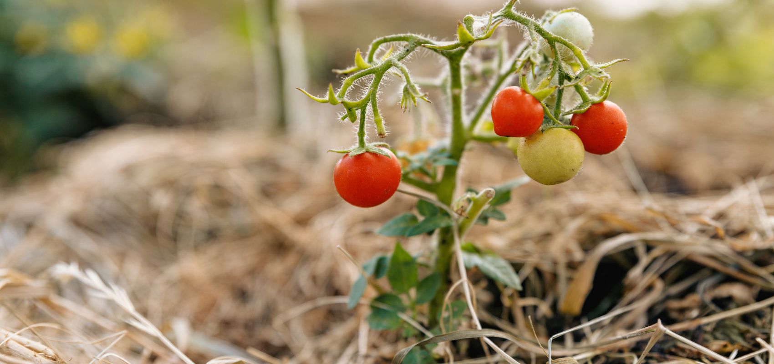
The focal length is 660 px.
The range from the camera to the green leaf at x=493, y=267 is 11.3 inches.
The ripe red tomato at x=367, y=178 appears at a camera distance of 9.4 inches.
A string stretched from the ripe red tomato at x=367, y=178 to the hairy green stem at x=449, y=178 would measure 2.8 inches.
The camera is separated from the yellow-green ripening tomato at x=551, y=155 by 9.2 inches.
